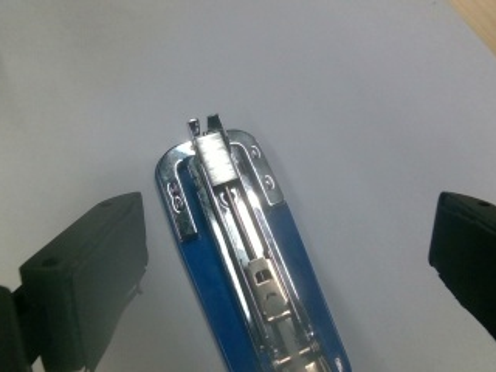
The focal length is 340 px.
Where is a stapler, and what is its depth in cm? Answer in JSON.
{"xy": [241, 233], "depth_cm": 14.1}
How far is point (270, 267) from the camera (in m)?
0.14
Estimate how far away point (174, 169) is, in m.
0.16
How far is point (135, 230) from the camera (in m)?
0.09
